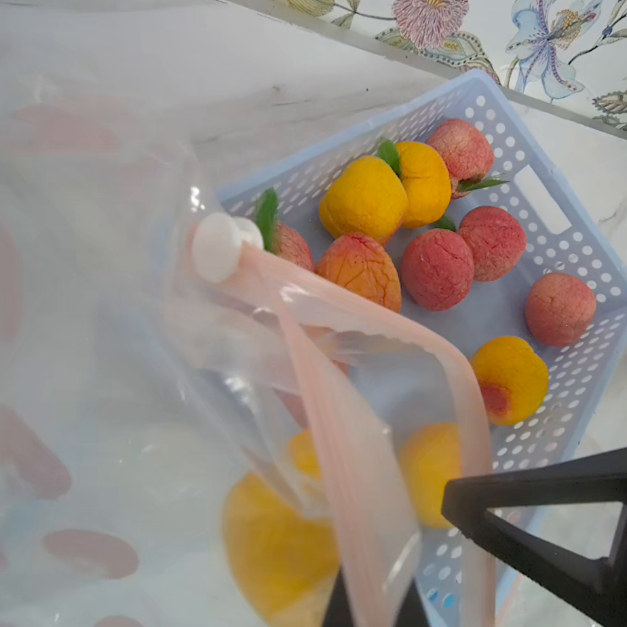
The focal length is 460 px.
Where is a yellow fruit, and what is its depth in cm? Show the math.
Pixel: (364, 204)
Endpoints: (337, 179), (395, 231)
Apparent size = √((395 - 337)² + (231 - 179)²) = 78 px
Physical size ≈ 5.2 cm
Distance = focal length · physical size / apparent size = 460 · 5.2 / 78 = 30.7 cm
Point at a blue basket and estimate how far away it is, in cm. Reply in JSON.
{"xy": [567, 247], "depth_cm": 42.8}
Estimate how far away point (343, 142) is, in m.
0.295
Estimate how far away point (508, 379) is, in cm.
33.4
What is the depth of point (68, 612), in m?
0.212
